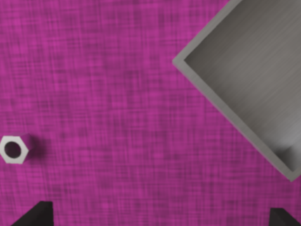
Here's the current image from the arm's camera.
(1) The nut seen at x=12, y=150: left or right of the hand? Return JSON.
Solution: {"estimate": "left"}
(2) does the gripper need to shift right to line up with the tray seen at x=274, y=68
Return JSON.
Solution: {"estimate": true}
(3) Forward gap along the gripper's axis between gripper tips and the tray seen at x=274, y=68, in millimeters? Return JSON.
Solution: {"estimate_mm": 87}
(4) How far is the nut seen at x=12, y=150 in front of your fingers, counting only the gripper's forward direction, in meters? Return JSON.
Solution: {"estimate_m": 0.097}
